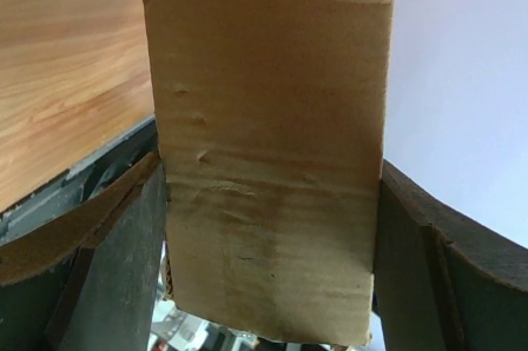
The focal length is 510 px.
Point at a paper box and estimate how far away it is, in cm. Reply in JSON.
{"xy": [269, 20], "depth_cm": 11.4}
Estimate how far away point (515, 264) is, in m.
0.073
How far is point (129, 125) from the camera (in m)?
0.414
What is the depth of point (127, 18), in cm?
25.8
